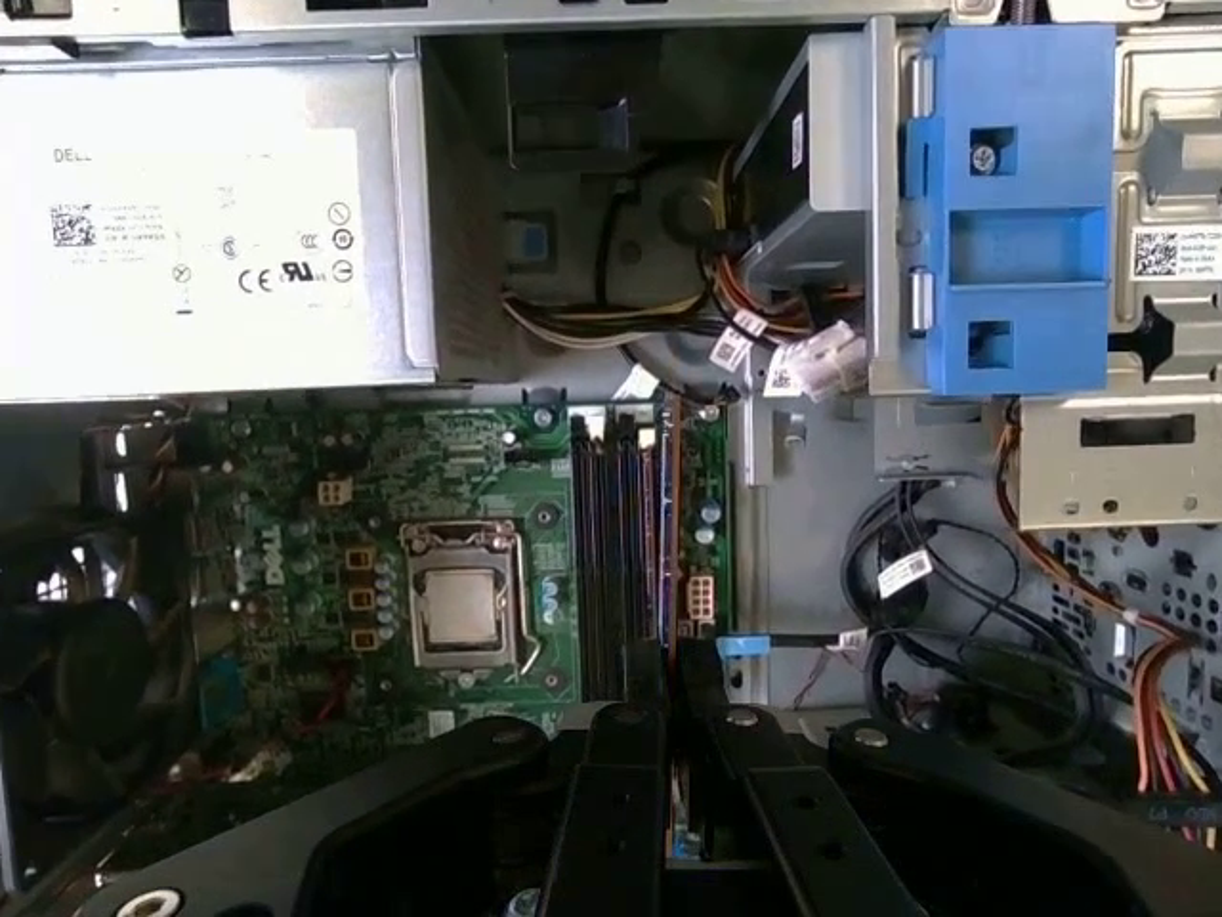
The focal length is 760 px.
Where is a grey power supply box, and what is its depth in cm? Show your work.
Pixel: (235, 220)
Edges: (242, 51), (258, 389)
Apparent span = sqrt((258 - 242)^2 + (389 - 51)^2) = 338 px
Physical span: about 7.9 cm
Depth = focal length * physical span / apparent span = 760 * 7.9 / 338 = 17.8 cm
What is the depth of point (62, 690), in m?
0.220
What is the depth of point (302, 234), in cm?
18.1
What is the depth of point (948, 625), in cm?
35.2
